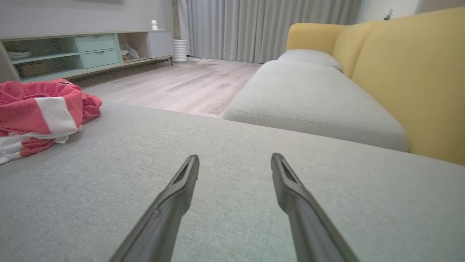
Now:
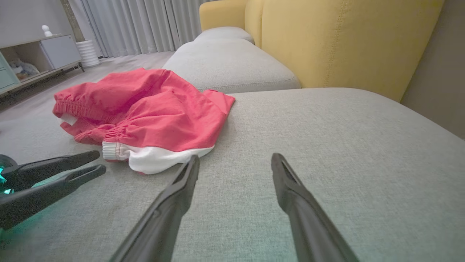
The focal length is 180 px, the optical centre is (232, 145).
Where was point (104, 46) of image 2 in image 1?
[194, 47]
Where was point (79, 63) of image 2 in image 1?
[170, 57]
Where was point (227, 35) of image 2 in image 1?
[315, 60]
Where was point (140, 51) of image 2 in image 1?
[222, 57]
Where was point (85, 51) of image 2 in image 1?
[178, 48]
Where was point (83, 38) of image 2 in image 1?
[180, 37]
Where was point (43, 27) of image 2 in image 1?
[152, 21]
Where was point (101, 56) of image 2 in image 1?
[189, 55]
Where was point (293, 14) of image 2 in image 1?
[417, 58]
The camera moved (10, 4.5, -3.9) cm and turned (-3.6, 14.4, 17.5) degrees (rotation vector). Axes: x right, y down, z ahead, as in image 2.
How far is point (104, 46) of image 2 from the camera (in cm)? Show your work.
Match in image 1: (194, 47)
Lens distortion: small
Without the rotation = (194, 47) rotated by (3.6, -14.4, -17.5) degrees = (106, 46)
Parallax in x = 106 - 104 = 2 px, too small to triangulate
Estimated depth ≈ 318.5 cm
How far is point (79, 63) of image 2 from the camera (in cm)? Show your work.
Match in image 1: (170, 57)
Lens distortion: too large to triangulate
Estimated depth ≈ 245.6 cm
